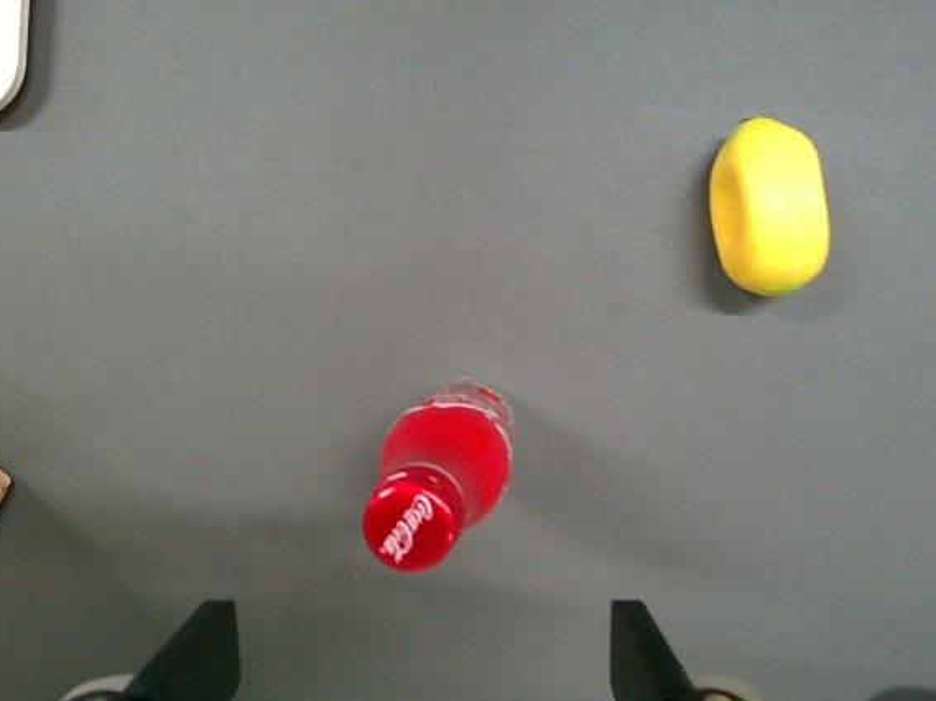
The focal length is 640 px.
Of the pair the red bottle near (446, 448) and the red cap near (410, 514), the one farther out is the red bottle.
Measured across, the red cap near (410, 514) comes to 1.0 inches.
